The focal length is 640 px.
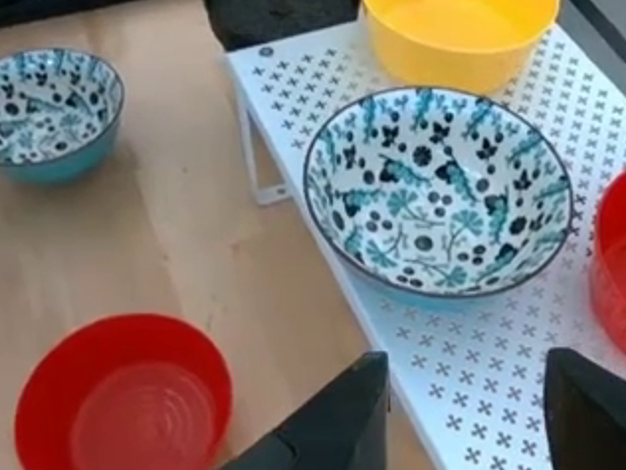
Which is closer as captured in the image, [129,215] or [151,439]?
[151,439]

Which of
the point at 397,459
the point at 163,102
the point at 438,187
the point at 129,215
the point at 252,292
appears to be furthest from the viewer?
the point at 163,102

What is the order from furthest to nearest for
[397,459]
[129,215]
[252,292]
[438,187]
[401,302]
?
1. [129,215]
2. [252,292]
3. [397,459]
4. [438,187]
5. [401,302]

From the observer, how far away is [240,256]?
1.590ft

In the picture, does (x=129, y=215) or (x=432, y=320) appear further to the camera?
(x=129, y=215)

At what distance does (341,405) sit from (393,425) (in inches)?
13.56

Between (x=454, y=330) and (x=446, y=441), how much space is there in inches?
2.15

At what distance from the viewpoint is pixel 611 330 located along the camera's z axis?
27.4 centimetres

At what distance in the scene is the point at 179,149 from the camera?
0.549 meters

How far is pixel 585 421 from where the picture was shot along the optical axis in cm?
8.0

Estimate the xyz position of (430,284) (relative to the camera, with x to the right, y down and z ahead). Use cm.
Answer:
(5.5, 2.3, 29.3)

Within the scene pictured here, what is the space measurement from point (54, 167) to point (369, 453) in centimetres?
45.6

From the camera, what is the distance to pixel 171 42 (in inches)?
24.75

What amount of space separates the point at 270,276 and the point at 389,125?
0.631 ft

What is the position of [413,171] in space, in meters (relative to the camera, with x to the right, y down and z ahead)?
(0.052, -0.032, 0.327)

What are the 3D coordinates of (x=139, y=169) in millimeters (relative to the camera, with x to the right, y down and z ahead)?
(-136, -51, 537)

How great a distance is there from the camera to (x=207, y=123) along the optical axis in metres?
0.566

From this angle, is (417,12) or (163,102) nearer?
(417,12)

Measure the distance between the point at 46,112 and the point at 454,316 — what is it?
0.397m

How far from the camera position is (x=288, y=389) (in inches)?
16.63

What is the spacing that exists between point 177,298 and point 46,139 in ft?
0.592

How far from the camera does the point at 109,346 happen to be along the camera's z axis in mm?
415

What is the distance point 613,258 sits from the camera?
1.012 ft
